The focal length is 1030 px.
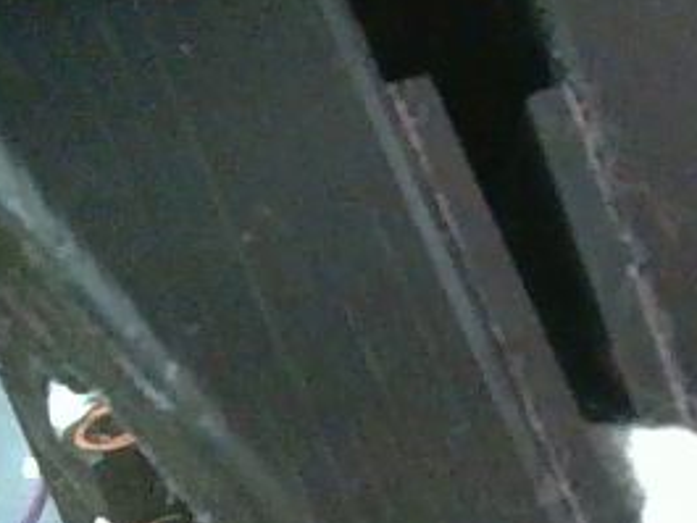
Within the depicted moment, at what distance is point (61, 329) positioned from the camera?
0.159 ft

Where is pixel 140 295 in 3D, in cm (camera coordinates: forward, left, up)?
(4.4, 0.8, -0.1)

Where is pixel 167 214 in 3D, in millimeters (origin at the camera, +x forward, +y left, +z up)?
(44, 7, 2)

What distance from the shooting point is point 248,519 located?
0.146 ft

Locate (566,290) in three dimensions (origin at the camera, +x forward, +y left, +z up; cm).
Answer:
(5.0, -1.1, -0.1)

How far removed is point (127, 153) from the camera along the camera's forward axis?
4.4cm

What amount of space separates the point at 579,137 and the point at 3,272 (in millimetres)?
28

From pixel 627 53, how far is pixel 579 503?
0.02 m

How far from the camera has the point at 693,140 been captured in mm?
51

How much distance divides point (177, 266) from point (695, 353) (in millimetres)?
25

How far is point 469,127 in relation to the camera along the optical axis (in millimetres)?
58

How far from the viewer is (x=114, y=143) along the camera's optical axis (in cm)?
4.4

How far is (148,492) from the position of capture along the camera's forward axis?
77 millimetres

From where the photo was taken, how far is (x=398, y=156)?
0.05 metres

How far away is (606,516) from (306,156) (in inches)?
0.83

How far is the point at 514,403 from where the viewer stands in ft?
0.15
